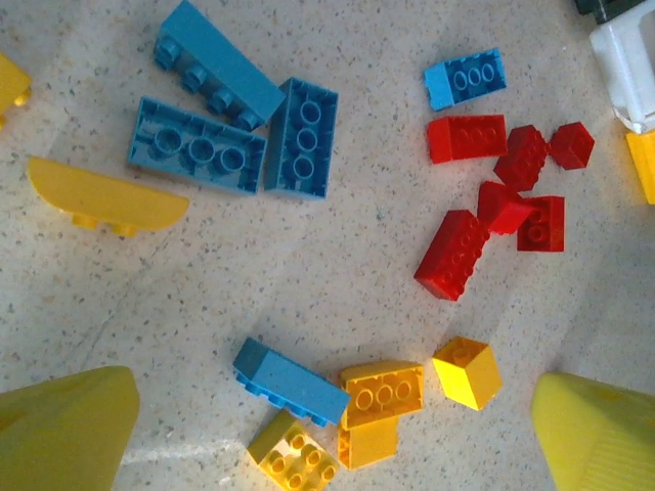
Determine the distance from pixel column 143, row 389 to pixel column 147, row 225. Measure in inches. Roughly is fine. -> 4 in
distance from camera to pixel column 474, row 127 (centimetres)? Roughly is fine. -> 30 cm
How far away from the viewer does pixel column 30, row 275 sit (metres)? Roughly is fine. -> 0.18 m
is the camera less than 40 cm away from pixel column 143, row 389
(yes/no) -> yes
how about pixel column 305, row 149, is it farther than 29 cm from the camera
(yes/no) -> no
